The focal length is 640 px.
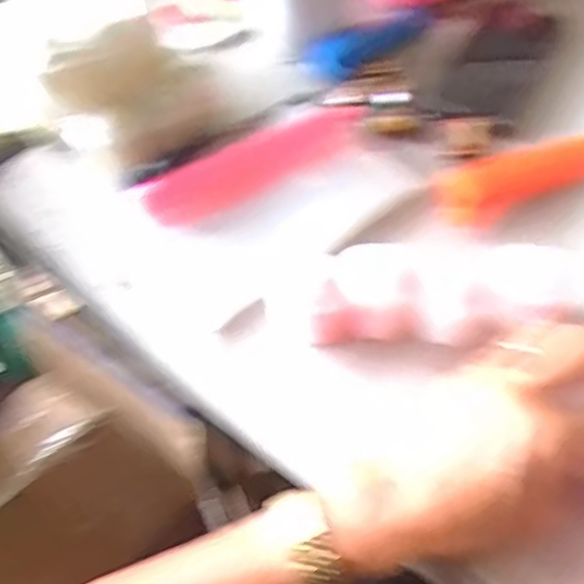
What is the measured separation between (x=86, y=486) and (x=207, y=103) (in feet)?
1.066

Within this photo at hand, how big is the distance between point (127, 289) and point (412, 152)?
0.216 meters

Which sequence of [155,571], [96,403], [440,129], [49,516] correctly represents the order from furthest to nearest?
1. [96,403]
2. [49,516]
3. [440,129]
4. [155,571]

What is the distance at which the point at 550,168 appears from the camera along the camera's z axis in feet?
1.335

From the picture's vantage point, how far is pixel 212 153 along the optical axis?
16.83 inches

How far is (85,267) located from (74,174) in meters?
0.074

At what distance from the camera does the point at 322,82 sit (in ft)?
1.714

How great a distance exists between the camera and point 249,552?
274mm

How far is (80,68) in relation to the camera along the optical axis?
43.3 cm

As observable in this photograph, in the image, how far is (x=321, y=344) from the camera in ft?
1.159

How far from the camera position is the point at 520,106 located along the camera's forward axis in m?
0.470

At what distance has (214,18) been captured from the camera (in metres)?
0.599

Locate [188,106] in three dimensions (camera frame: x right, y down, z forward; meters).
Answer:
(-0.068, -0.122, 0.434)

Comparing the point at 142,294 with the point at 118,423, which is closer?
the point at 142,294

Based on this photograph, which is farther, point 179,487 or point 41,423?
point 41,423

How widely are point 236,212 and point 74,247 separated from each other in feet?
0.363

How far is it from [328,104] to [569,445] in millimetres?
318

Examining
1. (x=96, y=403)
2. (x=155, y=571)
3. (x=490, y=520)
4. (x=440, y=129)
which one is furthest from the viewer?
(x=96, y=403)

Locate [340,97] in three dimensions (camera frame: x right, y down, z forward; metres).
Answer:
(0.036, -0.144, 0.480)

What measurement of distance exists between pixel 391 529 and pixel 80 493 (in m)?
0.359

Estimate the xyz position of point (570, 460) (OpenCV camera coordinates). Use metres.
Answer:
(0.109, 0.066, 0.241)

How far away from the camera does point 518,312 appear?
32.2cm

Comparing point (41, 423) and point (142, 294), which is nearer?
point (142, 294)
